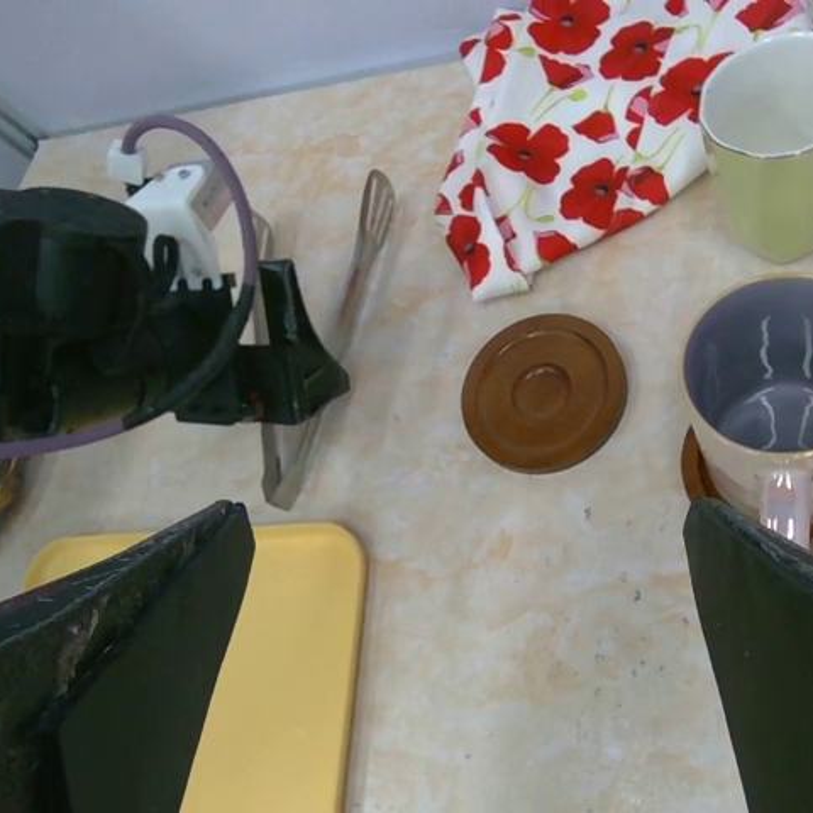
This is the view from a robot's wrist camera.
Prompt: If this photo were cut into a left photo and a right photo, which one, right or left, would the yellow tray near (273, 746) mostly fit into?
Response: Left.

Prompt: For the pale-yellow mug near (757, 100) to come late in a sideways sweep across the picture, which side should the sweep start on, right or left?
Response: Left.

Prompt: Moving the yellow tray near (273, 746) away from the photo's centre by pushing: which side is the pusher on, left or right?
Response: Right.

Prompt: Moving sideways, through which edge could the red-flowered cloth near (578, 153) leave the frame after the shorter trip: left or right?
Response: Right.

